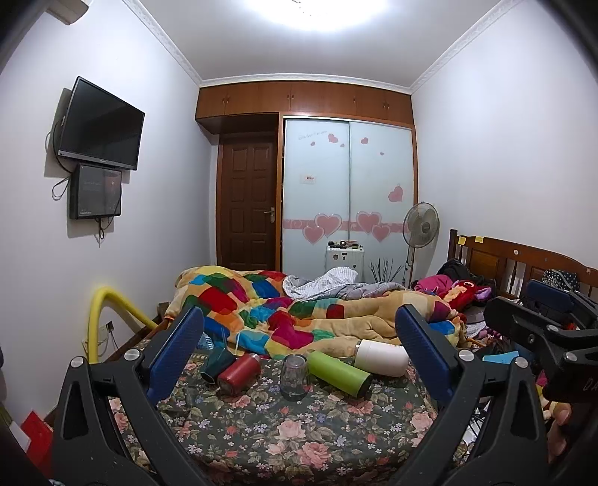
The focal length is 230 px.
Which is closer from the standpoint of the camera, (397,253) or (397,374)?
(397,374)

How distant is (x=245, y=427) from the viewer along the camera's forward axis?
340mm

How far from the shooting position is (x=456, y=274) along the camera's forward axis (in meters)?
1.298

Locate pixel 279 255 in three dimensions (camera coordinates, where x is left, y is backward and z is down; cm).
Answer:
(22.0, -243.7, 16.2)

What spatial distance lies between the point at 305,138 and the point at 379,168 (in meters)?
0.864

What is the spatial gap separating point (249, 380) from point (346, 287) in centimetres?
74.8

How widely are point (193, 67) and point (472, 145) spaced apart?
278.8cm

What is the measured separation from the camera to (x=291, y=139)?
2.325 metres

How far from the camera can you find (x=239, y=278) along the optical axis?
1.213 meters

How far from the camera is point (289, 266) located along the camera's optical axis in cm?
247.9

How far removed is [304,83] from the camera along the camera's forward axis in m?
2.193

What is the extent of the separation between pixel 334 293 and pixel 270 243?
2.041 metres

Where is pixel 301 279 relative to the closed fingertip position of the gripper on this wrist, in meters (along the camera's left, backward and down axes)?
(-0.006, -1.222, 0.197)

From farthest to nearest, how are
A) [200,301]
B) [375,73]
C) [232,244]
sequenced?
[232,244]
[375,73]
[200,301]

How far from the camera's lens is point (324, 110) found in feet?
7.349

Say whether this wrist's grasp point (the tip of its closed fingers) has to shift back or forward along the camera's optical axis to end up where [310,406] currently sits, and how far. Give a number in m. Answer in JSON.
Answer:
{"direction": "forward", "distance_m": 0.279}

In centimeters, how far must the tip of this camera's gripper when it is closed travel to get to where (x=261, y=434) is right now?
40.3

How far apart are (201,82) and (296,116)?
4.226 feet

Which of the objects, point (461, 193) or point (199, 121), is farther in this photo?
point (199, 121)

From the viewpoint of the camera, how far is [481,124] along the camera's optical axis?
1124mm

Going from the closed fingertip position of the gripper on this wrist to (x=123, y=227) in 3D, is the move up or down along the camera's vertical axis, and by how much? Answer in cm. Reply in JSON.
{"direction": "up", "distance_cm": 12.9}

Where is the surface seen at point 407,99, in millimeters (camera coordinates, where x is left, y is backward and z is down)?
(-1312, -2215, -1738)

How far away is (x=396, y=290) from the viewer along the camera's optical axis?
1110 mm

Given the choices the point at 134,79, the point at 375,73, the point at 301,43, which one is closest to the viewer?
the point at 134,79

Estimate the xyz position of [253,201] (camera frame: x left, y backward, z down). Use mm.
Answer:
(623, -3011, -521)

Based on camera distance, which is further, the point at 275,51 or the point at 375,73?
the point at 375,73

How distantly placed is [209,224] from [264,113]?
65.53 inches
